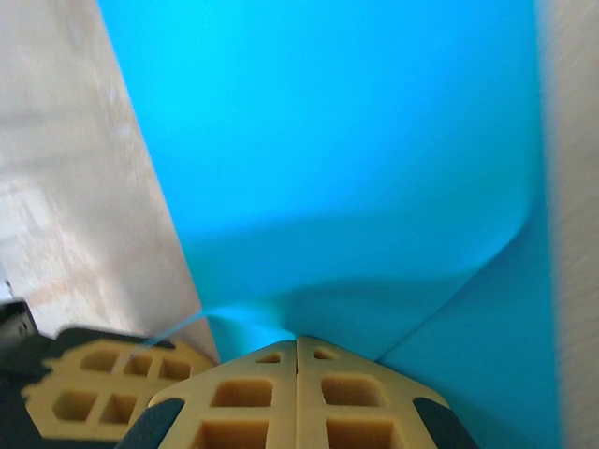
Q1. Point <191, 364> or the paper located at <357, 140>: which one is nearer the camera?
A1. It looks like the paper located at <357, 140> is nearer.

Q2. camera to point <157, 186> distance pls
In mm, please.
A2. It's 118 millimetres away.

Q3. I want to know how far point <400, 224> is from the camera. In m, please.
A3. I'd estimate 0.063 metres.

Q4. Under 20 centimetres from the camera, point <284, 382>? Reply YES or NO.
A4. YES

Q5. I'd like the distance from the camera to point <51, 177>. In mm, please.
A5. The depth is 199 millimetres.

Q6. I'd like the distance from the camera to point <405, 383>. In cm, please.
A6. Approximately 6.8 centimetres.

